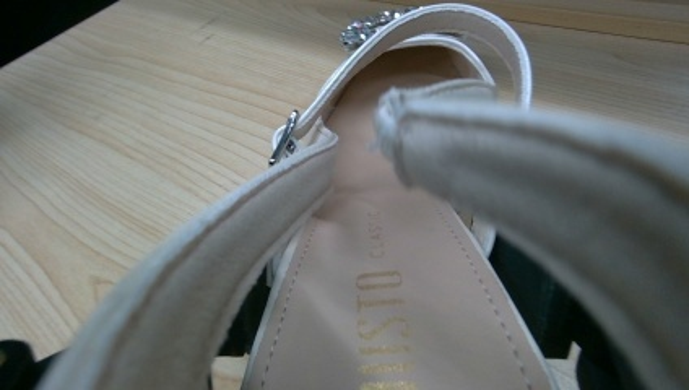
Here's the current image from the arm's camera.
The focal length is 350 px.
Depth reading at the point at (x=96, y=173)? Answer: 19.8 centimetres
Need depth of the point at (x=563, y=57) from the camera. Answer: 19.1 centimetres
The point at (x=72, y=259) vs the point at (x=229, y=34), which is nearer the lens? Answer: the point at (x=72, y=259)
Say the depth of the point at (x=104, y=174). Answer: 19.6 centimetres
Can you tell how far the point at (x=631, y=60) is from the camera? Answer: 18.1 centimetres
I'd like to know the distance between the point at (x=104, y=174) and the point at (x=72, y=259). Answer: 5.4 centimetres
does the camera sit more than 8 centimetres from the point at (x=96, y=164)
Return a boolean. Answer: true
